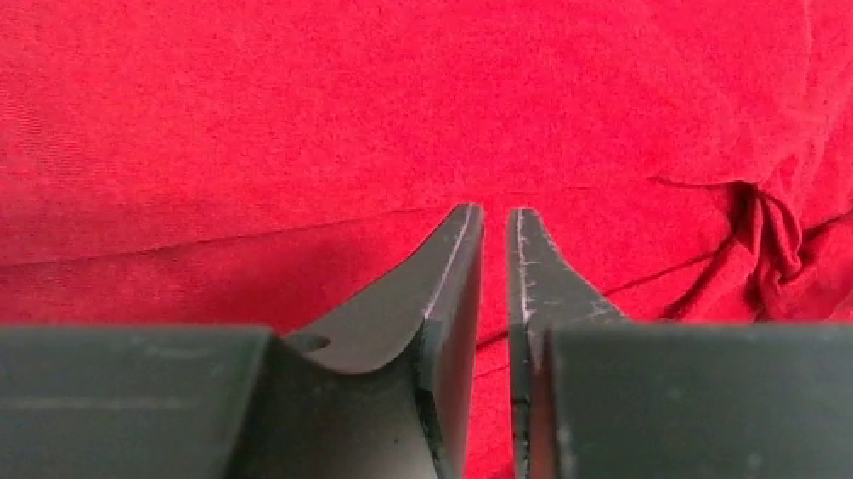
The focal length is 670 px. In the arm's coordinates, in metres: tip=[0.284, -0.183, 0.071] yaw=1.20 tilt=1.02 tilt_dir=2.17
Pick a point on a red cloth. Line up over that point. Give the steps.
Red cloth: at (310, 12)
Going straight down, the gripper lands at: (367, 190)
Error right in the image ≈ -0.016 m
Error up in the image ≈ 0.050 m
Image right, in the arm's axes = (cos(yaw), sin(yaw)) = (cos(1.20), sin(1.20)) = (0.362, 0.932)
Image up, in the arm's axes = (-sin(yaw), cos(yaw)) = (-0.932, 0.362)
Move = error right × image right + error up × image up = -0.016 × (0.362, 0.932) + 0.050 × (-0.932, 0.362) = (-0.052, 0.003) m
Goal = tip + move = (0.284, -0.183) + (-0.052, 0.003) = (0.232, -0.180) m
Length of the move = √((-0.052)² + 0.003²) = 0.052 m
Lined up before moving (within 0.02 m)? 0.052 ≥ 0.02, so no
